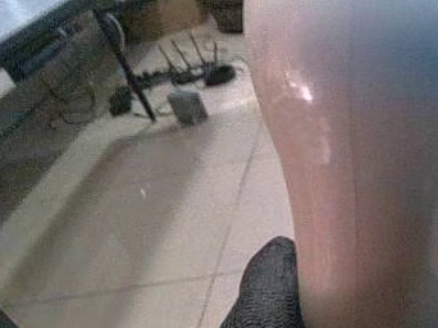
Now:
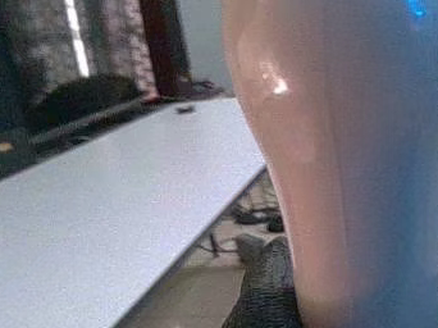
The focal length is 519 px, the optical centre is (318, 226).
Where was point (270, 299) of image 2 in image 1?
on the gripper
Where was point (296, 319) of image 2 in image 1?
on the gripper
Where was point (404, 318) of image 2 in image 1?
on the gripper
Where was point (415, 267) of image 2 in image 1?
on the gripper
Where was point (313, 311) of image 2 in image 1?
on the gripper
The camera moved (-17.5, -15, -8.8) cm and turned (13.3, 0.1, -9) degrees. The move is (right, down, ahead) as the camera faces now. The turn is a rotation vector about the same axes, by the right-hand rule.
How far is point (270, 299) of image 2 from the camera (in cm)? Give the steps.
In image 1: it moves with the camera, so can't triangulate
Depth by eye ≈ 7.4 cm
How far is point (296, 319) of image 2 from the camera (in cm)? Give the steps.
In image 1: it moves with the camera, so can't triangulate
Depth by eye ≈ 7.2 cm
